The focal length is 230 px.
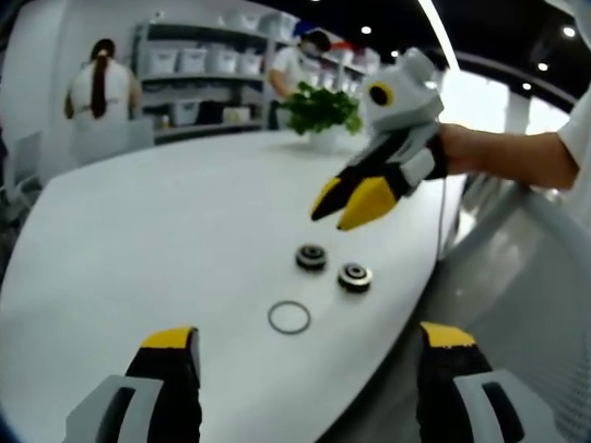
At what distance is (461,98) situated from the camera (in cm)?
346.9

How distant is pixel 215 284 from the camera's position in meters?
0.262

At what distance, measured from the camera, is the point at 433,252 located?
1.158ft

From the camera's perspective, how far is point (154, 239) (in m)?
0.324

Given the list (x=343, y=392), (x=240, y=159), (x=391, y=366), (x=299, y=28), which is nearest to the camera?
(x=343, y=392)

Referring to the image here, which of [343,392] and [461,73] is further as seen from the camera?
[461,73]

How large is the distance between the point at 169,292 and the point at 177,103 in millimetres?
2321

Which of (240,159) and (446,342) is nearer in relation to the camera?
(446,342)

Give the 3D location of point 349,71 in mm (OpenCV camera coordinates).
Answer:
(919, -2635, 3384)

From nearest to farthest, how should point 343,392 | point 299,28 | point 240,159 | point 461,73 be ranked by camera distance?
point 343,392, point 240,159, point 299,28, point 461,73

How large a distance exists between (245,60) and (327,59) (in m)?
1.528

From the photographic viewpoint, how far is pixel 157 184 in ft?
1.717

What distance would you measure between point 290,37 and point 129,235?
3.048m

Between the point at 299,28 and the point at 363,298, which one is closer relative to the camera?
the point at 363,298

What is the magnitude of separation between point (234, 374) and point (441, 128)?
314 mm

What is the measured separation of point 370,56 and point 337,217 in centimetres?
474.4

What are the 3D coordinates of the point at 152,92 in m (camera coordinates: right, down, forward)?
(-1.558, -1.390, 1.873)

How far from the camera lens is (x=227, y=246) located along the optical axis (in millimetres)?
332

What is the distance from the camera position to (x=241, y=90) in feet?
8.569

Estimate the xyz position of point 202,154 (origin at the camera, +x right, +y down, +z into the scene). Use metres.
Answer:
(-0.356, -0.256, 0.814)

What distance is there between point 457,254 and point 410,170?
24.3 centimetres

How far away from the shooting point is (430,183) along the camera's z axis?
73.5 cm

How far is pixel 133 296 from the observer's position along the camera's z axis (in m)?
0.221
